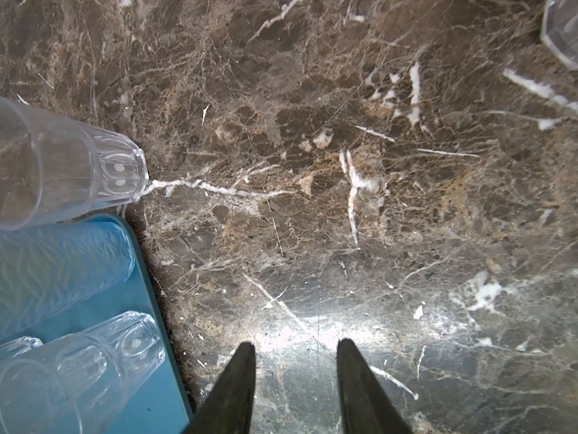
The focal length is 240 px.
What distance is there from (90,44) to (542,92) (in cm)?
38.4

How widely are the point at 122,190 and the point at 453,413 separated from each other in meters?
0.330

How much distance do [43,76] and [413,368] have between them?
45.5cm

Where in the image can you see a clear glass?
[48,161]

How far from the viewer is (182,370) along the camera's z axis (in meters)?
0.264

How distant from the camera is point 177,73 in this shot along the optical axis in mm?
224

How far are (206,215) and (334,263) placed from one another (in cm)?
12.6

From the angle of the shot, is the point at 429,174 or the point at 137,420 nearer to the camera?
the point at 429,174

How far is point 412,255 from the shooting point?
0.183m

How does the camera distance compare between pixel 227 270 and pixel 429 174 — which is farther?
pixel 227 270

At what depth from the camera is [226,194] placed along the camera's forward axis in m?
0.224

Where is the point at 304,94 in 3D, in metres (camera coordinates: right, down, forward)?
(0.013, -0.091, 0.192)

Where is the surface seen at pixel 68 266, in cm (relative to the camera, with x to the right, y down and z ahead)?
(-17.4, 3.7, 19.9)

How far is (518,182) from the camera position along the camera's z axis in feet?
0.517

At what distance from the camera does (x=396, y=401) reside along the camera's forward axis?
0.656ft

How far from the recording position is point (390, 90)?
0.174 m

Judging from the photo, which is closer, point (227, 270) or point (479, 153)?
point (479, 153)

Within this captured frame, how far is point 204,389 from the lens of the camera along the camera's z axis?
0.847 feet
